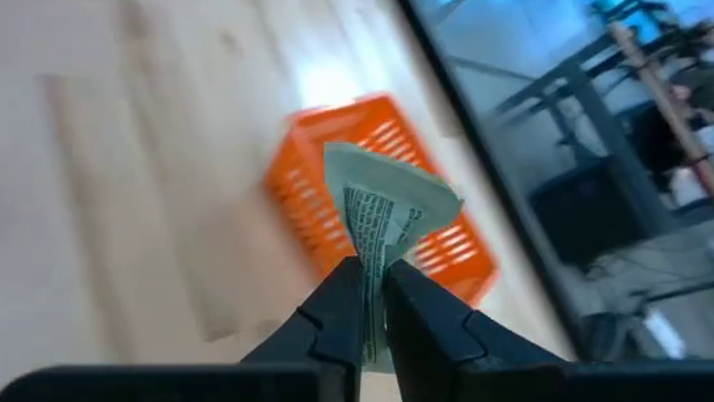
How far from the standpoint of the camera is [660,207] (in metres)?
2.23

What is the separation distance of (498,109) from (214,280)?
2931 mm

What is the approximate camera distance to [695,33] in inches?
98.97

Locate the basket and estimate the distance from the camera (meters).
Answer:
[312,170], 0.230 meters

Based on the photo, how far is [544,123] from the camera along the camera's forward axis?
3.37 m

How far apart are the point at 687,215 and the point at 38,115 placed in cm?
299.1

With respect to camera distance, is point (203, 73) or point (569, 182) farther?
point (569, 182)

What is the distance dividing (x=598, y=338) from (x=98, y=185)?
0.47 metres

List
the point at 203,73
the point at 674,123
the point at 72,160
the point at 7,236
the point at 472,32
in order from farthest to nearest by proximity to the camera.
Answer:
1. the point at 472,32
2. the point at 674,123
3. the point at 203,73
4. the point at 72,160
5. the point at 7,236

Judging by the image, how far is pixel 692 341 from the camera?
2.80 meters

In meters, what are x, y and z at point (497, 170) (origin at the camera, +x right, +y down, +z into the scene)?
(0.155, -0.033, 0.479)

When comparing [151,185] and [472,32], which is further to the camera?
[472,32]

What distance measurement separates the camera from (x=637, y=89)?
8.140ft

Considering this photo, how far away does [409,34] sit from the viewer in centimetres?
51.7

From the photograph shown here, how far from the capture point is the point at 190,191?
0.24 meters

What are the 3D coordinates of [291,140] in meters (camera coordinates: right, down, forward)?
(-0.036, -0.033, 0.232)

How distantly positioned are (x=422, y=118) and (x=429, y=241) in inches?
6.77

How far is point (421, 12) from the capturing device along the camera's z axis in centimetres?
52.6
